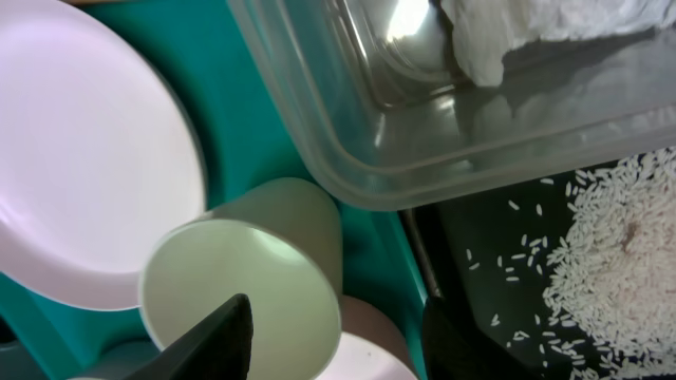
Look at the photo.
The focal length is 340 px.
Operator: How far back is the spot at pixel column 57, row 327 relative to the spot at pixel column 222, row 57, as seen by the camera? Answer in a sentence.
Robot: Subtracting the depth of the spot at pixel column 222, row 57 from that of the spot at pixel column 57, row 327 gives 91mm.
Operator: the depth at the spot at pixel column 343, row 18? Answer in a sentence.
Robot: The distance between the lens and the spot at pixel column 343, row 18 is 155mm.
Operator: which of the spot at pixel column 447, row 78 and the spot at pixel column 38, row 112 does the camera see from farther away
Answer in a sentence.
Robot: Between the spot at pixel column 38, row 112 and the spot at pixel column 447, row 78, the one that lies farther from the camera is the spot at pixel column 38, row 112.
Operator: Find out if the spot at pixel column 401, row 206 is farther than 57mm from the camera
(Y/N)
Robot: Y
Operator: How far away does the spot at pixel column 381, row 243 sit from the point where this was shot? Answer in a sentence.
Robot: The camera sees the spot at pixel column 381, row 243 at a depth of 196mm.
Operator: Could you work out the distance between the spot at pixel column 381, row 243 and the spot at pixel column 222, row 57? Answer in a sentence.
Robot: Taking depth into account, the spot at pixel column 381, row 243 and the spot at pixel column 222, row 57 are 132mm apart.
